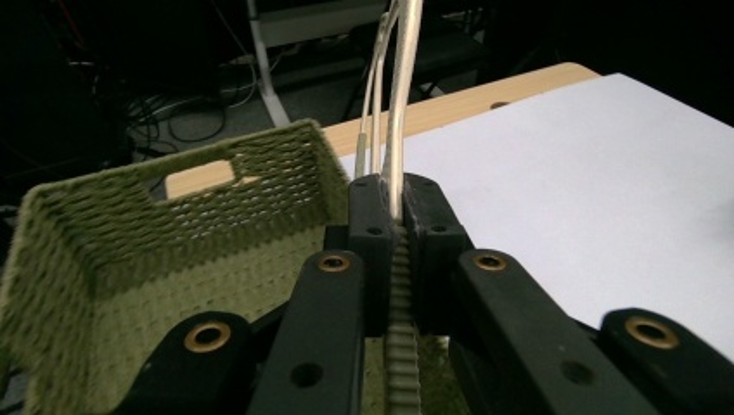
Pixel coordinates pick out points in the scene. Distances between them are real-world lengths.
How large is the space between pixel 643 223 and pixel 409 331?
47.6 centimetres

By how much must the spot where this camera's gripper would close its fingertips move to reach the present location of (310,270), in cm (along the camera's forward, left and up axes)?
(-3.8, 2.1, -1.0)

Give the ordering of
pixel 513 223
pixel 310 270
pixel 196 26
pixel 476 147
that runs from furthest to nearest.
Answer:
pixel 196 26 > pixel 476 147 > pixel 513 223 > pixel 310 270

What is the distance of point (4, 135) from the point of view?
119.9cm

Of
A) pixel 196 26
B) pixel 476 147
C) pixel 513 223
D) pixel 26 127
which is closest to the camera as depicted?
pixel 513 223

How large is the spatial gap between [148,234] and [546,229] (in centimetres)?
43.8

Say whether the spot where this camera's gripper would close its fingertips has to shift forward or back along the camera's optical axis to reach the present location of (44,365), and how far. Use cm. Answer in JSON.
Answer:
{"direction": "forward", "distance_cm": 15.7}

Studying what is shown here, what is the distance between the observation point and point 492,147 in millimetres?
535

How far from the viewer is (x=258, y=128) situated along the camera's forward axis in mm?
1688

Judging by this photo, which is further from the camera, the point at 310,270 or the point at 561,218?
the point at 561,218

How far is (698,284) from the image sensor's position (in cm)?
38.6

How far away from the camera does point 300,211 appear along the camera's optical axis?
17.56 inches

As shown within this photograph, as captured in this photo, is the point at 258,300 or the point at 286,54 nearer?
the point at 258,300

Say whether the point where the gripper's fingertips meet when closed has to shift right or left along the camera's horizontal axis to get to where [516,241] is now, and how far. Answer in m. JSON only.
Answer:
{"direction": "right", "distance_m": 0.159}

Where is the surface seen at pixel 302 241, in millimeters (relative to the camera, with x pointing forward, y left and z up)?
(418, 72, -37)

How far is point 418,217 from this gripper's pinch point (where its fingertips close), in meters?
0.021

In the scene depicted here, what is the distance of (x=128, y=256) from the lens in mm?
397

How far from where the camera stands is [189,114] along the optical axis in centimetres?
176.3

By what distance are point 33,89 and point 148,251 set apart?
1.208m

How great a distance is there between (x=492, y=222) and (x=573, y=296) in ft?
0.379

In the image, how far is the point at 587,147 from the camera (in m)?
0.535

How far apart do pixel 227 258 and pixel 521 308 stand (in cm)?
38.4

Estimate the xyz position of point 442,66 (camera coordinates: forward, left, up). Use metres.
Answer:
(1.188, -0.238, 0.448)

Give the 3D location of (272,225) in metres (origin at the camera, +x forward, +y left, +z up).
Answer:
(0.434, 0.109, -0.021)

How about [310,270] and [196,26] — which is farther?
[196,26]

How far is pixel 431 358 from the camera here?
238mm

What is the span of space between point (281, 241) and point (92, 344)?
195 mm
